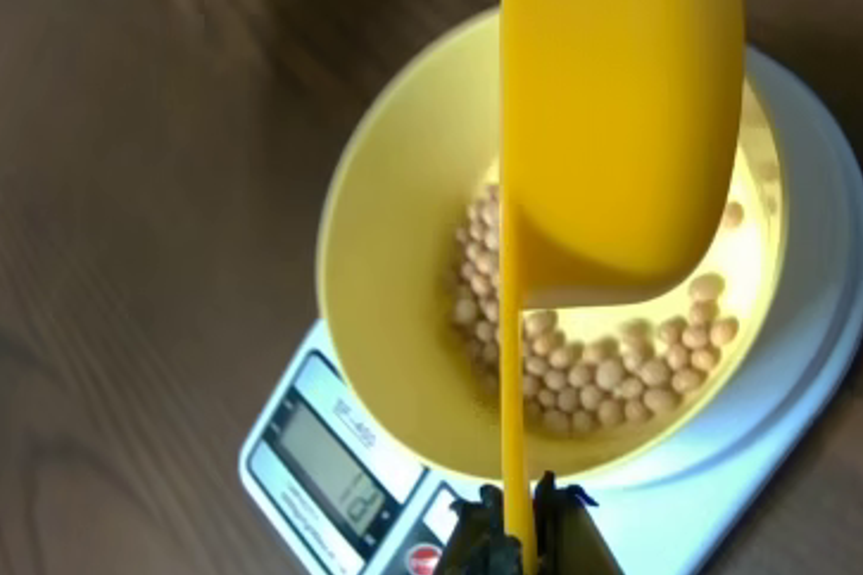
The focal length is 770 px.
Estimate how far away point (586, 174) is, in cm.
9.9
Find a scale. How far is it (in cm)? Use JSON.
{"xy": [353, 502], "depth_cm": 26.0}
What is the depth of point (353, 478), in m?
0.262
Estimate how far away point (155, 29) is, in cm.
41.5
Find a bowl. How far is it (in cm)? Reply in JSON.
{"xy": [417, 169], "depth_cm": 22.1}
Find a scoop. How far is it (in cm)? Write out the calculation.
Position in the image: (621, 39)
Opposite edges: (502, 110), (738, 110)
Apparent size = 738 - 502 = 236 px
Real size ≈ 3.1 cm
Distance from the camera = focal length × real size / apparent size = 770 × 3.1 / 236 = 10.1 cm
